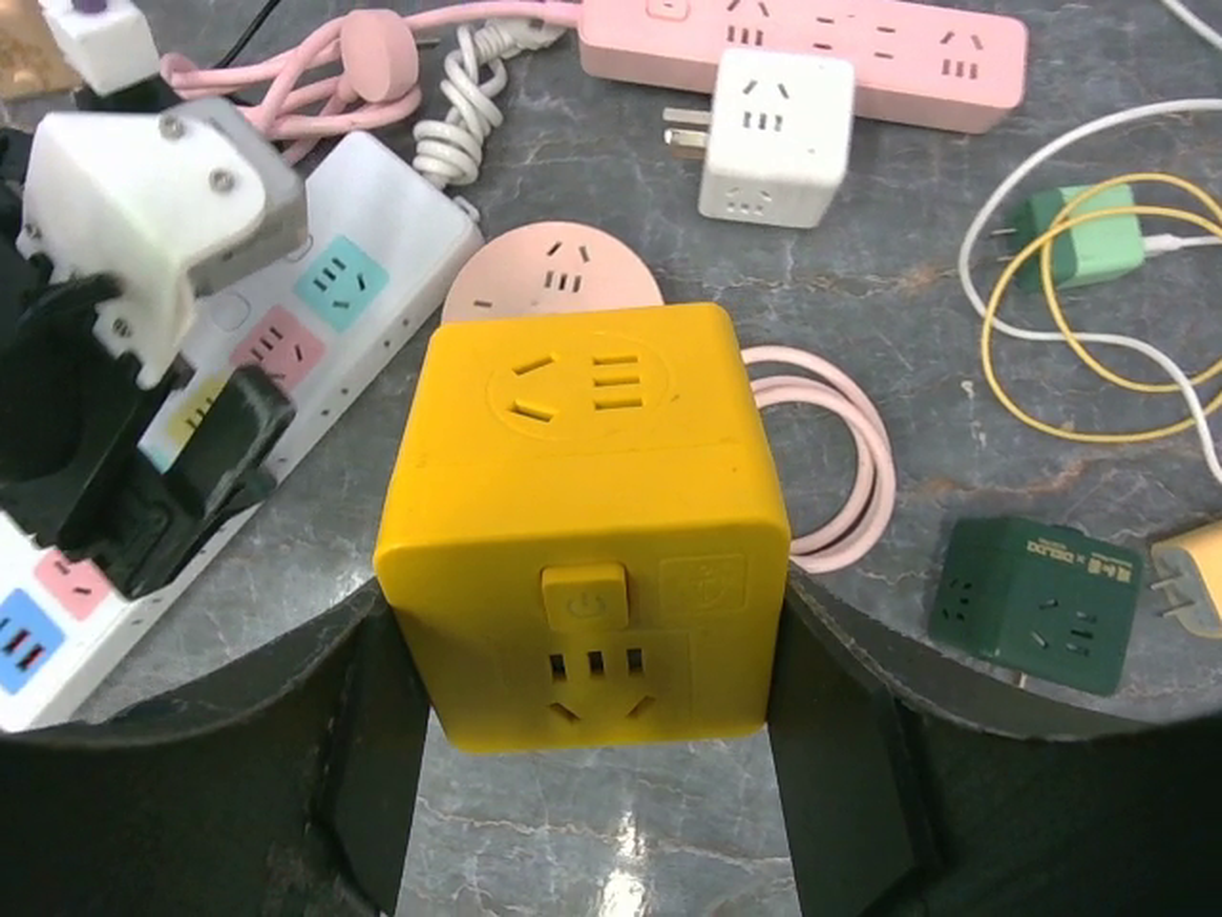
I'd like to know the width of the yellow cube socket adapter @ (583, 553). I need it in inches. Leave out the unit.
=> 2.2
How far into the scene is the round pink socket @ (541, 268), counting from the camera? I need it in inches. Leave out the unit.
=> 13.0
how far away is the yellow cube plug adapter @ (1186, 558) from the camera in this shot
I need it in inches. Leave out the unit.
=> 12.4
Work out how far the yellow cube socket adapter @ (583, 553) is from the camera's viewpoint. I need it in inches. Leave out the unit.
=> 4.1
How far away does the white adapter @ (774, 138) sit from the point where this was shot? I need it in inches. Leave out the unit.
=> 12.1
